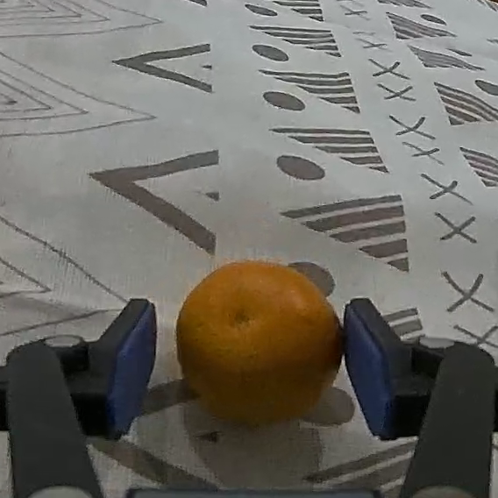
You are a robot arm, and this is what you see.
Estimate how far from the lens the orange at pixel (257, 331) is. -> 14 centimetres
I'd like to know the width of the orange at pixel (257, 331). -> 4 centimetres
